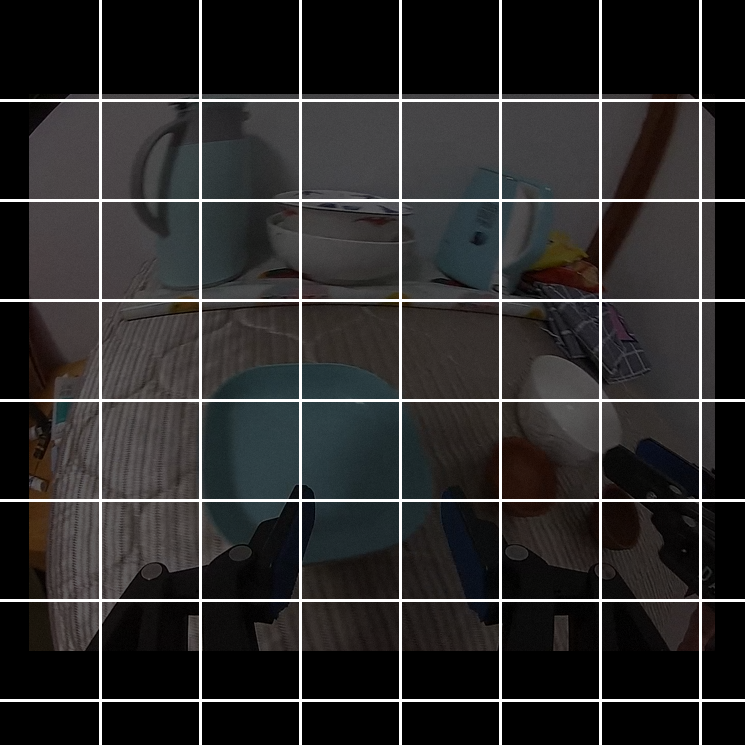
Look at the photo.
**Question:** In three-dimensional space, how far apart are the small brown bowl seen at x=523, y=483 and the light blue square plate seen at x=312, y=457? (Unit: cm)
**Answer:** 17.8 cm

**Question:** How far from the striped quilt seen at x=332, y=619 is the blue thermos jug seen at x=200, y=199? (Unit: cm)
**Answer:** 39.8 cm

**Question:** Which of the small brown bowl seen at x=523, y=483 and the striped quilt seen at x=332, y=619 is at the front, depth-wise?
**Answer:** The striped quilt

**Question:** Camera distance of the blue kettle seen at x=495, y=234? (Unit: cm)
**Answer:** 40.4 cm

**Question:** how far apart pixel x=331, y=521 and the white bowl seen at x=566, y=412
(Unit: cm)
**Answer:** 27.2 cm

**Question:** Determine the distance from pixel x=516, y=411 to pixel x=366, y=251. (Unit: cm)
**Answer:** 23.4 cm

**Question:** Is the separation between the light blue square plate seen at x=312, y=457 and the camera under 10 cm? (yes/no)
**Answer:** No

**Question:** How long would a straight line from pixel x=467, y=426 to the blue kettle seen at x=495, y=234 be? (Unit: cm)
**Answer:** 30.1 cm

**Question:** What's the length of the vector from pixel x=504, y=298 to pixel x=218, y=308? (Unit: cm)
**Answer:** 38.4 cm

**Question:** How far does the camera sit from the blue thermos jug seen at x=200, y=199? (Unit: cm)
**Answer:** 26.5 cm

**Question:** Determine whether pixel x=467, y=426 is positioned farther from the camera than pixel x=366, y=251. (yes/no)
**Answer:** No

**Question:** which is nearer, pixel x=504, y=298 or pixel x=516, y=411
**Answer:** Pixel x=516, y=411

